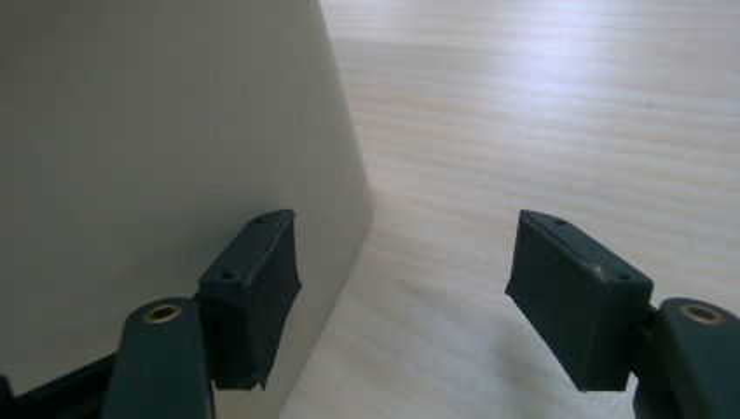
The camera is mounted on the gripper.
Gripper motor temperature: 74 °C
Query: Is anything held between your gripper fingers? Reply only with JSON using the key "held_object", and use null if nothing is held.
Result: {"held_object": null}
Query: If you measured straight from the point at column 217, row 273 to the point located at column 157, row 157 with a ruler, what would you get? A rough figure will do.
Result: around 0.02 meters
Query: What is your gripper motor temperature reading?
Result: My gripper motor temperature reads 74 °C.
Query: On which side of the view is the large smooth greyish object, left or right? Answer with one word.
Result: Left
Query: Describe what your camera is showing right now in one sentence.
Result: Two dark gripper fingers are spread apart above a pale wood-grain surface, with a smooth, plain greyish object filling the left side of the view.
